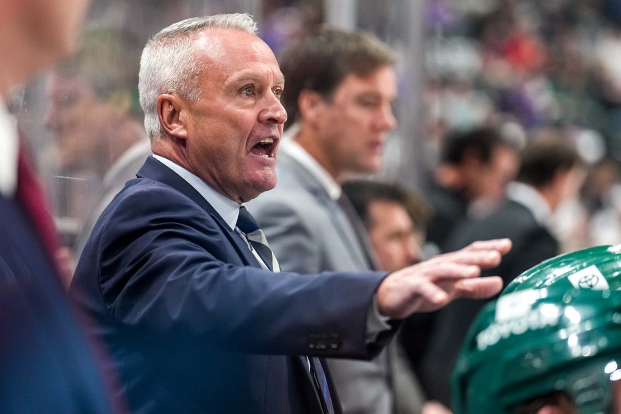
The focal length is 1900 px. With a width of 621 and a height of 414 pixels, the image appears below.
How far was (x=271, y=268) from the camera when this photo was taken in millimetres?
3410

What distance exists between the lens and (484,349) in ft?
8.86

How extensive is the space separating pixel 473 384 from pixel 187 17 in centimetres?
319

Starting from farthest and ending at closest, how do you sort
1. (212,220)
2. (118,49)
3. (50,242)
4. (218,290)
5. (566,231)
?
(566,231) > (118,49) > (212,220) > (218,290) > (50,242)

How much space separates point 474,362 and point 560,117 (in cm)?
1806

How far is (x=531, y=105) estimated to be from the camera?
1986 centimetres

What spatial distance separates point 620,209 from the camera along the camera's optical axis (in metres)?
17.7

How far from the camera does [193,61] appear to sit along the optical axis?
3.16m

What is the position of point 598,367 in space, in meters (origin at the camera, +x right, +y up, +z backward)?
(0.39, -0.22, -2.56)

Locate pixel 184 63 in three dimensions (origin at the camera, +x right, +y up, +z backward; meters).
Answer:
(-0.21, 0.24, -3.18)

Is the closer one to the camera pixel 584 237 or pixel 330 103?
pixel 330 103

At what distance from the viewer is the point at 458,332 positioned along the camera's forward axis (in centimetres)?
761

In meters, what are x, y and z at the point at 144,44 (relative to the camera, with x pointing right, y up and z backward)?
(-0.43, 0.42, -4.94)

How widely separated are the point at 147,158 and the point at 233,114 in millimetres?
165

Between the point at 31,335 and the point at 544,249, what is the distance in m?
6.25

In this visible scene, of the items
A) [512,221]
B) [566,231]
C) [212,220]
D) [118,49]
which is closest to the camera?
[212,220]

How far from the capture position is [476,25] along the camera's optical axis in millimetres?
21016

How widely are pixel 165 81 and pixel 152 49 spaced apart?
0.37ft

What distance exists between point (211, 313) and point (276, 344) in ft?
0.33

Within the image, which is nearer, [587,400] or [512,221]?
[587,400]

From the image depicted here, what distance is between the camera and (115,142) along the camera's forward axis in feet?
17.0

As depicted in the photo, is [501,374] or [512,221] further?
[512,221]

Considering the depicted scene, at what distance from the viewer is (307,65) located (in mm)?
5766
